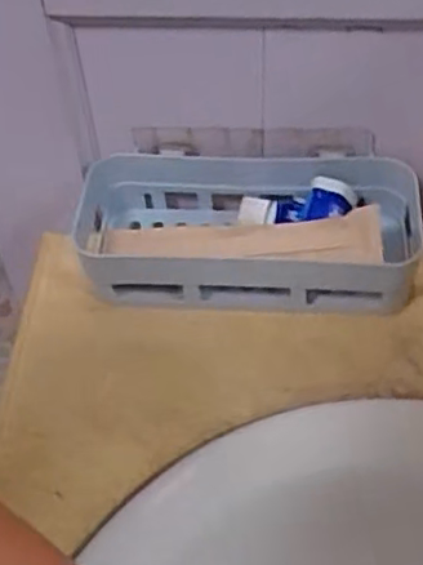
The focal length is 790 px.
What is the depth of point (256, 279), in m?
0.57
